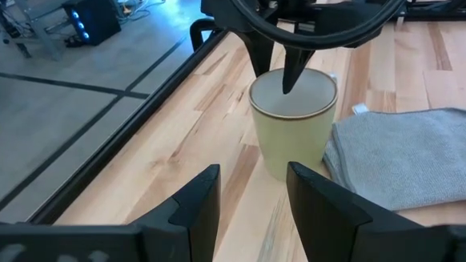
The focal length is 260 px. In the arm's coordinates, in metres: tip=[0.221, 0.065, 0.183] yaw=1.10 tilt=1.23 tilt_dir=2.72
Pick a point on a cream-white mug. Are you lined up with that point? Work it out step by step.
Cream-white mug: at (293, 120)
Spot straight below the gripper: below the image
Gap right in the image ~ 0.043 m
Gap up in the image ~ 0.129 m
Image right, in the arm's axes = (cos(yaw), sin(yaw)) = (cos(1.10), sin(1.10)) = (0.454, 0.891)
Image up, in the arm's axes = (-sin(yaw), cos(yaw)) = (-0.891, 0.454)
Move = gap right * image right + gap up * image up = 0.043 * (0.454, 0.891) + 0.129 * (-0.891, 0.454) = (-0.095, 0.097) m
New position = tip + move = (0.221, 0.065) + (-0.095, 0.097) = (0.126, 0.162) m
Length of the move = sqrt((-0.095)**2 + 0.097**2) = 0.136 m
Lined up (within 0.02 m)? 0.136 >= 0.02, so no
